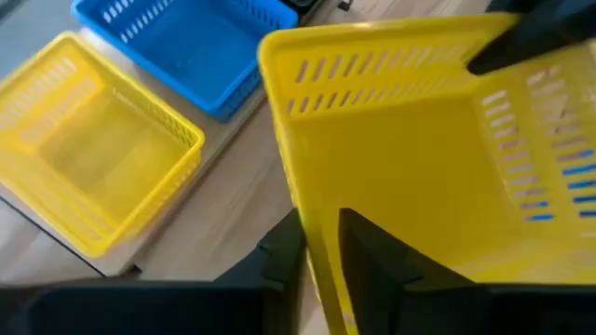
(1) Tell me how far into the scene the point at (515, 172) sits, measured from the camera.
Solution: 18.7 cm.
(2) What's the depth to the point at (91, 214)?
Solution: 25.0 cm.
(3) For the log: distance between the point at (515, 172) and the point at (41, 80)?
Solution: 36.3 cm.
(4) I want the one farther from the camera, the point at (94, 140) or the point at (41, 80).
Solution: The point at (94, 140).
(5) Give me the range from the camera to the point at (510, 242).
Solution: 18.1 cm.
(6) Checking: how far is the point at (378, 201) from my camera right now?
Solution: 16.5 cm.
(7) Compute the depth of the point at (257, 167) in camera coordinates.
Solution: 32.8 cm.
